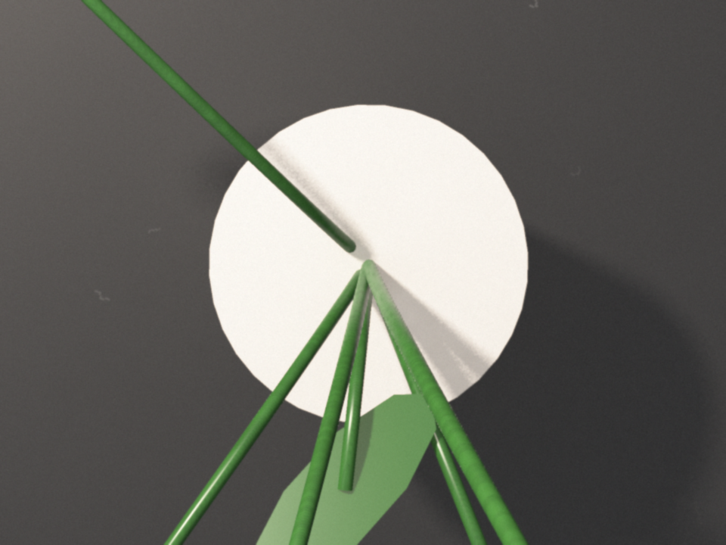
The camera depth at the surface at (282, 389) is 54 centimeters.
The estimated depth of the surface at (57, 263) from the camera is 68 centimeters.
The distance between the camera and the surface at (358, 214) comes out to 60 centimeters.
In the real scene, the surface at (492, 321) and the surface at (358, 214) are separated by 5 centimeters, point to point.
Straight-line distance, the surface at (413, 482) to the surface at (234, 225): 13 centimeters.
The camera sees the surface at (234, 225) at a depth of 60 centimeters.
